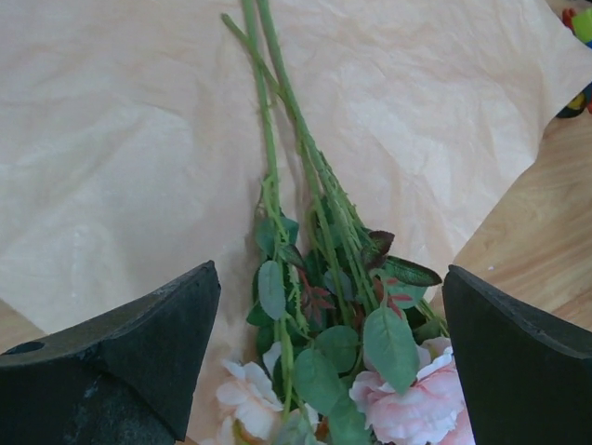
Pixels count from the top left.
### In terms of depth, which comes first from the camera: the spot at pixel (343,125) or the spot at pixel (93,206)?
the spot at pixel (93,206)

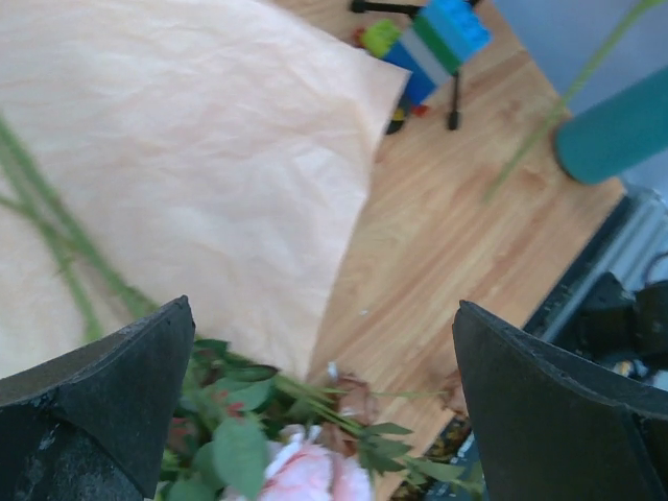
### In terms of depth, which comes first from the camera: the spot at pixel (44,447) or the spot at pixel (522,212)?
the spot at pixel (44,447)

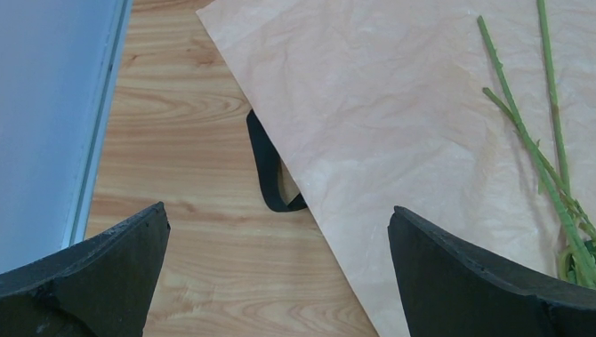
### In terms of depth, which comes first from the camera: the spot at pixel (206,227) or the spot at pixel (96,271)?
the spot at pixel (96,271)

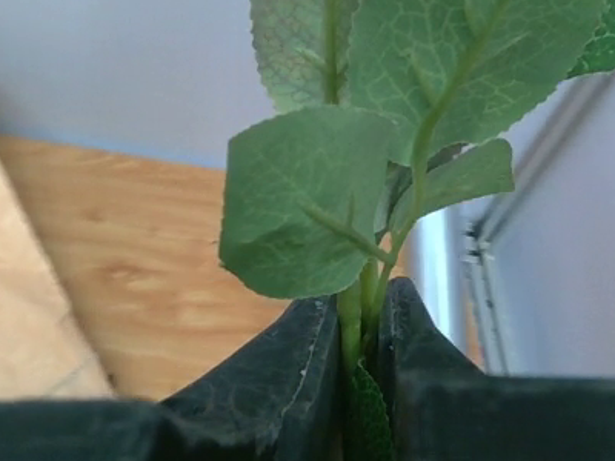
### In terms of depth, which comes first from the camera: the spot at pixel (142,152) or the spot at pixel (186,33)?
the spot at pixel (186,33)

